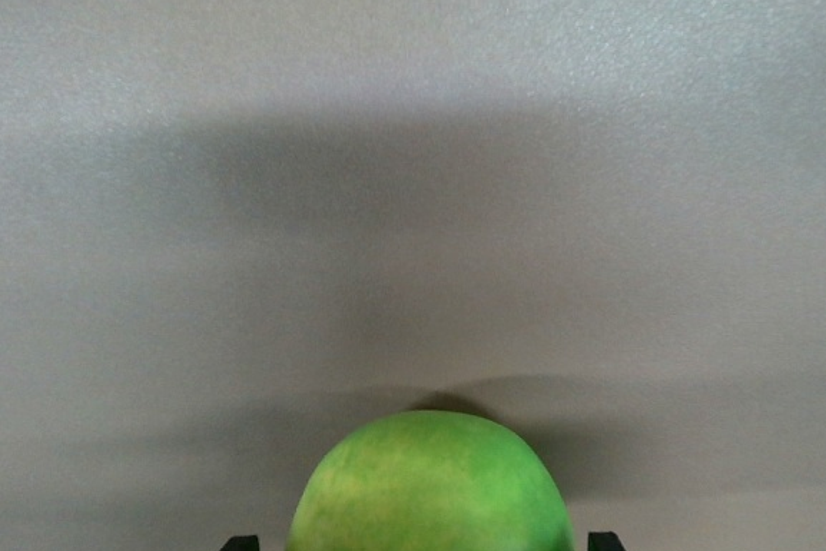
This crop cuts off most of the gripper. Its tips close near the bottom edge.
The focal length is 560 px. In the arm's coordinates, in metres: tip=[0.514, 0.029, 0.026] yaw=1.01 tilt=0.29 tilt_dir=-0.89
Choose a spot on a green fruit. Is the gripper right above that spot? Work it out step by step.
Green fruit: pixel (430, 548)
Where the gripper would land: (424, 544)
Offset right in the image ≈ 0.007 m
Offset up in the image ≈ 0.025 m
Image right, in the arm's axes = (cos(yaw), sin(yaw)) = (cos(1.01), sin(1.01)) = (0.532, 0.847)
Image up, in the arm's axes = (-sin(yaw), cos(yaw)) = (-0.847, 0.532)
Move = offset right · image right + offset up · image up = 0.007 · (0.532, 0.847) + 0.025 · (-0.847, 0.532) = (-0.017, 0.019) m
New position = tip + move = (0.514, 0.029) + (-0.017, 0.019) = (0.497, 0.048) m
Distance to move = √((-0.017)² + 0.019²) = 0.025 m
Lined up (within 0.02 m)? 0.025 ≥ 0.02, so no
